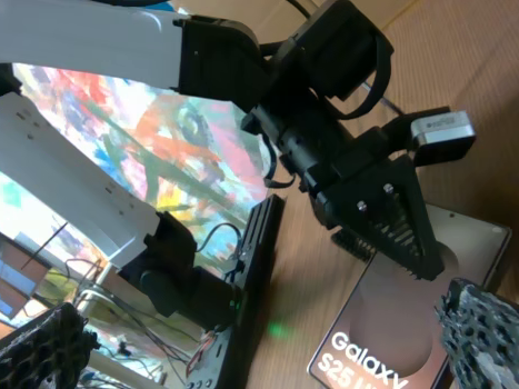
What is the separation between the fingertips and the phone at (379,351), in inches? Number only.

9

